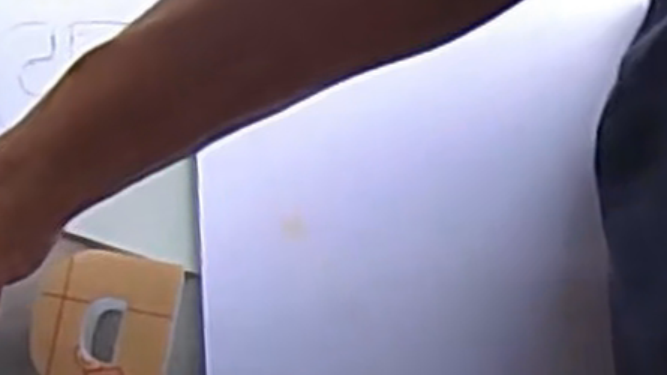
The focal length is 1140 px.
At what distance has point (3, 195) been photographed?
390 mm

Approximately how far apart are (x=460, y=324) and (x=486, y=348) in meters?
0.016

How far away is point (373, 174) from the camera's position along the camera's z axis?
53.5cm

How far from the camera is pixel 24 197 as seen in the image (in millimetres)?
391

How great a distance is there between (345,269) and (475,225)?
0.064m

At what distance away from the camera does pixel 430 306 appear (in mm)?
536

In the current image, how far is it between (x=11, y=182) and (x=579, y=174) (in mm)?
273

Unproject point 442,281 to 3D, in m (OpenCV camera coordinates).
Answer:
(0.050, 0.043, 0.538)

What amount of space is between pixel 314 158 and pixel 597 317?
0.149 meters

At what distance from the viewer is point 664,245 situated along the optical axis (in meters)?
0.372

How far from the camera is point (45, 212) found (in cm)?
39.8

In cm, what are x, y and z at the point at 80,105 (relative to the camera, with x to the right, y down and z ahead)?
(-8.6, -2.8, 38.1)

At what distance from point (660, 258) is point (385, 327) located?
7.16 inches

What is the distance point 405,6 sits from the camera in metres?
0.367

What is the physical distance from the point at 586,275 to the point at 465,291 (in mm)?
56

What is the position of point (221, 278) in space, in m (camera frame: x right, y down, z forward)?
(-0.052, 0.042, 0.524)

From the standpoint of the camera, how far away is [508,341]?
1.762 feet

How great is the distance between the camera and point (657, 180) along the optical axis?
0.383 meters
